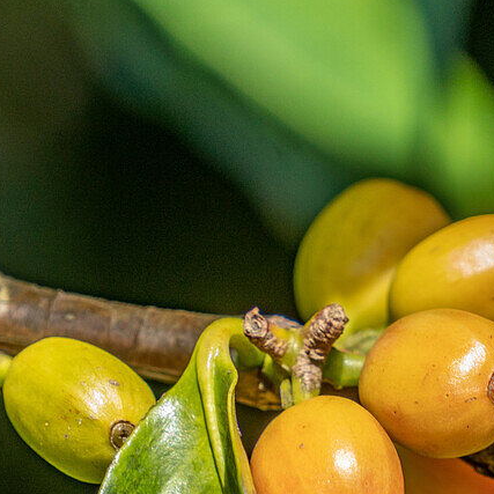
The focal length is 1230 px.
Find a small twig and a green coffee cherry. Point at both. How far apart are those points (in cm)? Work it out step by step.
Small twig: at (317, 346), depth ≈ 11.0 cm
Green coffee cherry: at (74, 405), depth ≈ 10.6 cm
Gap across the image ≈ 2.2 cm
Depth gap = 11.0 − 10.6 = 0.4 cm
Total distance = √(gap across the image² + depth gap²) = √(2.2² + 0.4²) = 2.2 cm
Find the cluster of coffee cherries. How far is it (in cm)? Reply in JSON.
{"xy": [400, 385], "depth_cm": 10.5}
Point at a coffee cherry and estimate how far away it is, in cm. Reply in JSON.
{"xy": [488, 275], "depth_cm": 11.3}
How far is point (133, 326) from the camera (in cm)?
13.1
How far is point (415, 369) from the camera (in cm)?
10.4
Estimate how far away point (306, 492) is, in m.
0.098
